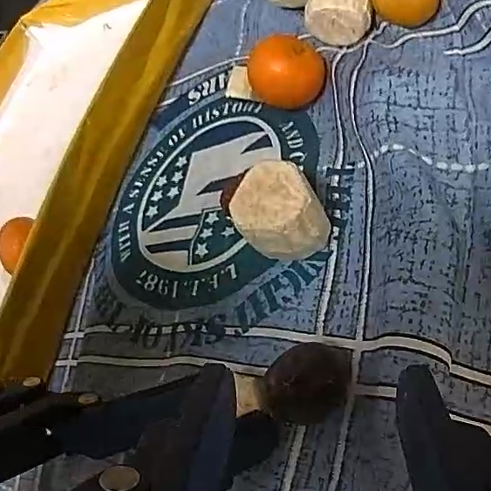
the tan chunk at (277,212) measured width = 2.9 centimeters
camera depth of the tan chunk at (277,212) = 18.1 centimeters
